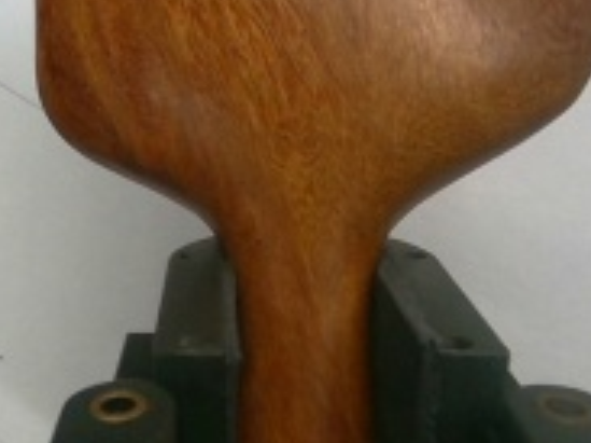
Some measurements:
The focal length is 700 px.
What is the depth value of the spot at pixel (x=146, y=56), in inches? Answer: 3.4 in.
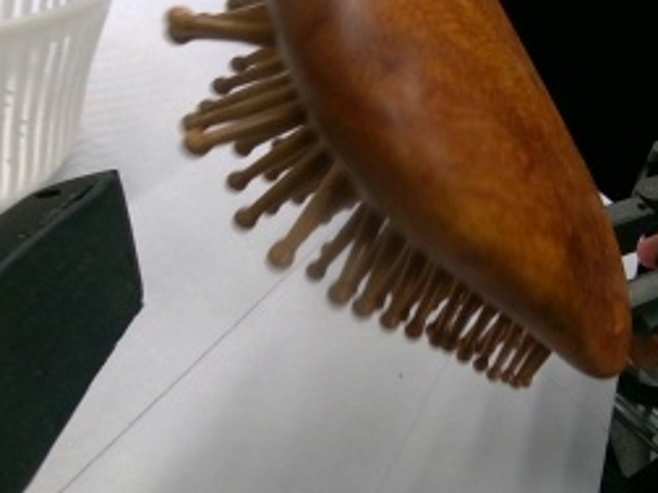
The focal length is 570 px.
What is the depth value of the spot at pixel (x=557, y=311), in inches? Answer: 3.4 in.
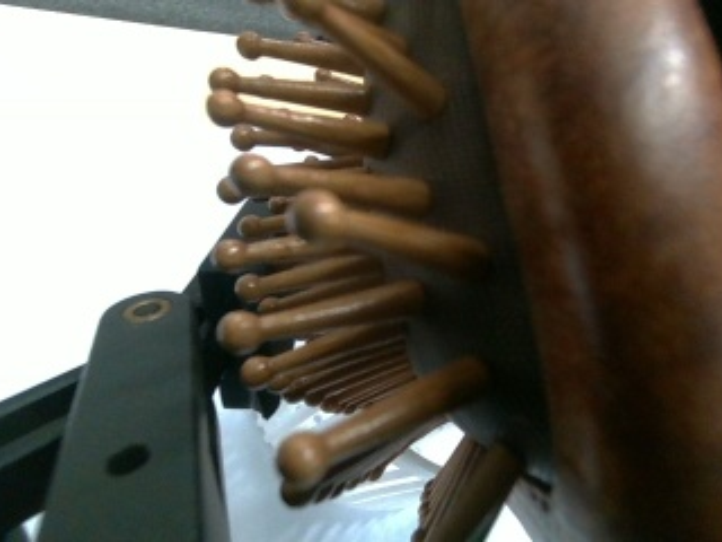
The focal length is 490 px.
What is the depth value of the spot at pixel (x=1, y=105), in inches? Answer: 9.2 in.
